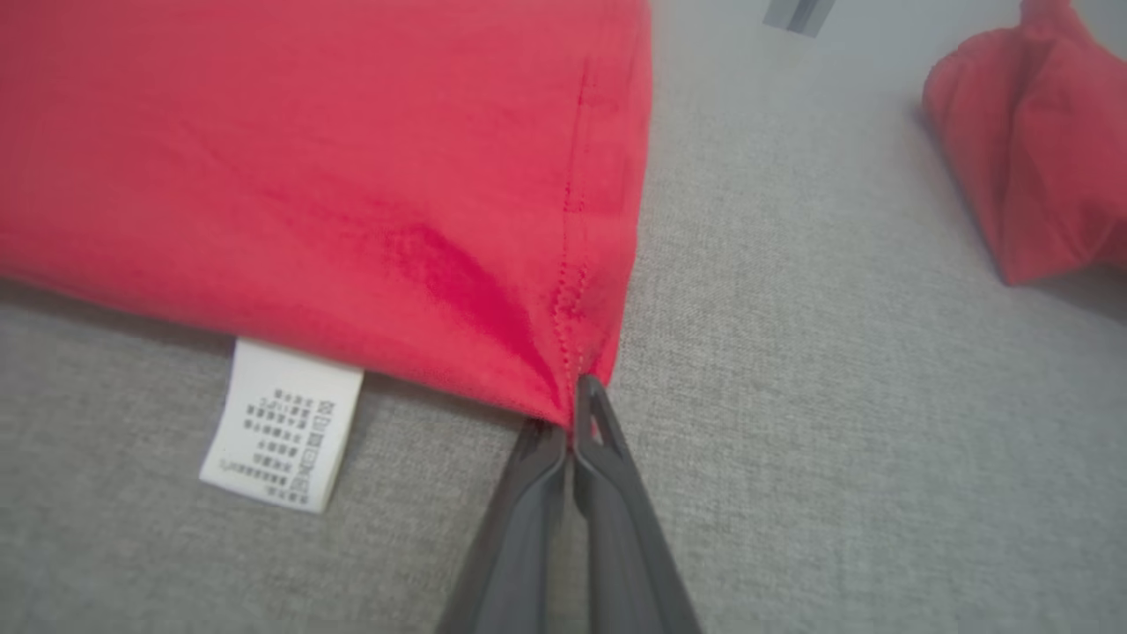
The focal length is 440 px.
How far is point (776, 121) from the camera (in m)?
0.18
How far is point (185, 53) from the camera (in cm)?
13.8
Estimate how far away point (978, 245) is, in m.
0.16
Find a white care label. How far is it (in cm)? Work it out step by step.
Position in the image: (281, 428)
Edge pixels: (261, 501), (302, 355)
Apparent size = √((302 - 261)² + (501 - 355)²) = 152 px
Real size ≈ 2.9 cm
Depth = focal length · real size / apparent size = 440 · 2.9 / 152 = 8.4 cm
